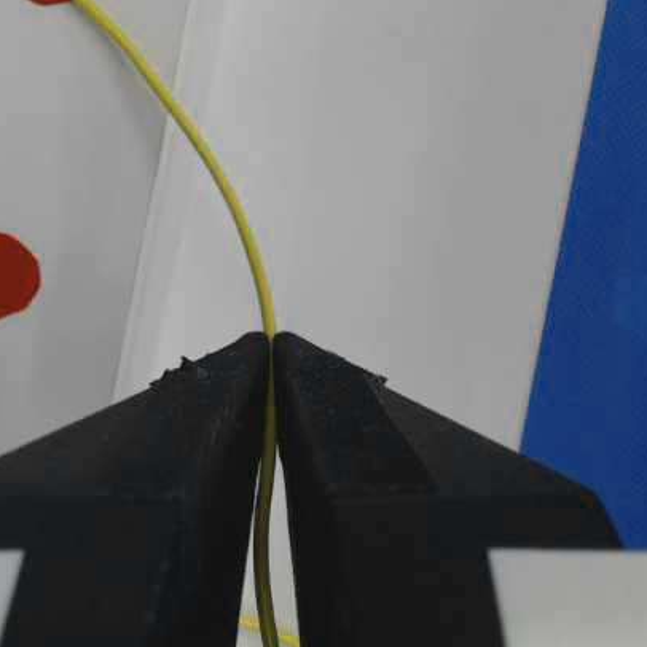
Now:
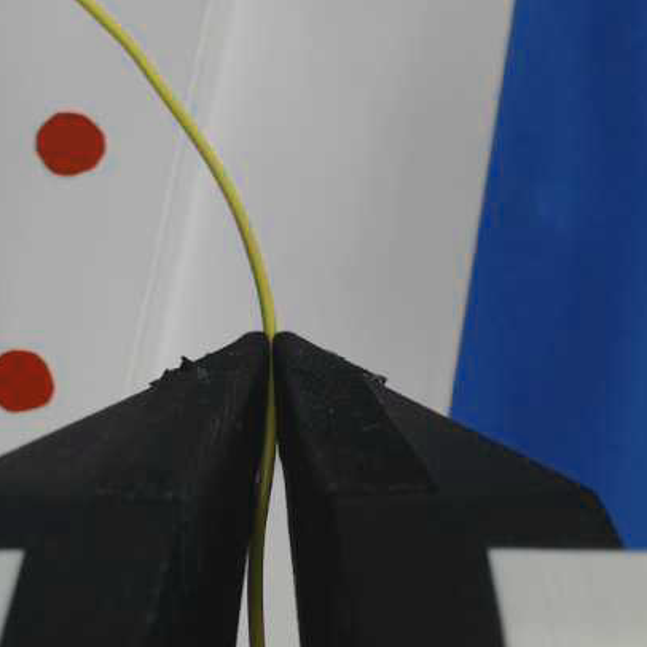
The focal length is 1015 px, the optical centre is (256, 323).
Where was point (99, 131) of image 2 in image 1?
[33, 254]
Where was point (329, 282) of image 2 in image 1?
hidden
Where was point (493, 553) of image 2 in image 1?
on the gripper
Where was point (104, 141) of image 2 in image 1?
[38, 270]
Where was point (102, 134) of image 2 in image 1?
[35, 261]
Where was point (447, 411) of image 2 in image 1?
hidden
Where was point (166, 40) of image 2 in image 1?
[123, 120]
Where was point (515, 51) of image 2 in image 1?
[604, 91]
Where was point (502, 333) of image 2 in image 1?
[570, 473]
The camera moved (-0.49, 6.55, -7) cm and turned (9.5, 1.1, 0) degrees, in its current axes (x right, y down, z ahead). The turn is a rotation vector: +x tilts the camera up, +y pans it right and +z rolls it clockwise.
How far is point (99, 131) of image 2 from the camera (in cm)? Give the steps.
Same point in image 1: (33, 254)
Lens distortion: small
Without the rotation = (33, 254) rotated by (-9.5, -1.1, 0) degrees = (12, 423)
Shift in y = 423 − 131 = 292 px
Pixels from centre = 423 − 323 = 100 px
Depth = (focal length × move down − pixels from centre × move ahead) ÷ shift = (1015 × 6.55 − 100 × (-7)) ÷ 292 = (6648.25 − (-700)) ÷ 292 = 7348.25 ÷ 292 = 25.2 cm
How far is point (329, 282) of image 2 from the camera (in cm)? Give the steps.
Same point in image 1: hidden, so can't triangulate
Depth by eye ≈ 27.5 cm
